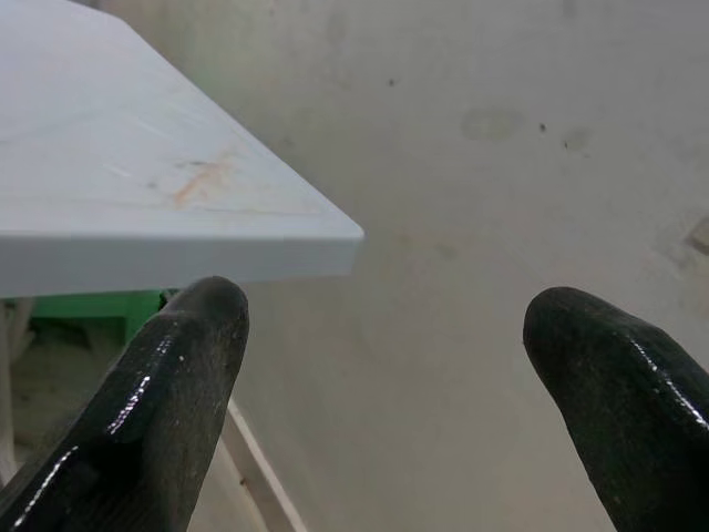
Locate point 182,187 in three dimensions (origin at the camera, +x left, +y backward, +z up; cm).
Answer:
(14.0, -35.7, 6.3)

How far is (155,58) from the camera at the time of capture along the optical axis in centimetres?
71.4

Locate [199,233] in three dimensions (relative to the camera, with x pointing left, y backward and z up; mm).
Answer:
(108, -306, 23)

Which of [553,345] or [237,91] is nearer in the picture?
[553,345]

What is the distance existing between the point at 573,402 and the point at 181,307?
7.5 cm

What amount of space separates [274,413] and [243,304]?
0.875 meters

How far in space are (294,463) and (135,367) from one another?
0.908 meters

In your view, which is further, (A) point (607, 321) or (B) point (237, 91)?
(B) point (237, 91)

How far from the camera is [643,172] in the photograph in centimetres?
43.4

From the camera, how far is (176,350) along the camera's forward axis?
0.223 ft

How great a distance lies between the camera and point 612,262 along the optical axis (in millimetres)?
457

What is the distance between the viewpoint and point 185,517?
7.3 cm

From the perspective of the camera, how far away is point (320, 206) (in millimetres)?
449

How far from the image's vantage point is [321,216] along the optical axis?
0.427 metres

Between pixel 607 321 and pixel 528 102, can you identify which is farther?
pixel 528 102

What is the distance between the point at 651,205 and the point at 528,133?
14.9 centimetres

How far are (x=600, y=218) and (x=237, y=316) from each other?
46.5cm

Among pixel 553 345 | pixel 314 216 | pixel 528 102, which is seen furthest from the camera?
pixel 528 102

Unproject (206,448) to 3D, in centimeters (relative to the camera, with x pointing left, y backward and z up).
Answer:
(2.7, -7.9, -3.2)

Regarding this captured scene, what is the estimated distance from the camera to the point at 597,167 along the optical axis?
46.1cm

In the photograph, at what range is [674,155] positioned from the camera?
1.365ft

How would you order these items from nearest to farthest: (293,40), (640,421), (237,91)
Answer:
(640,421) → (293,40) → (237,91)

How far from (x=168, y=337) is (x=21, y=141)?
0.348 meters
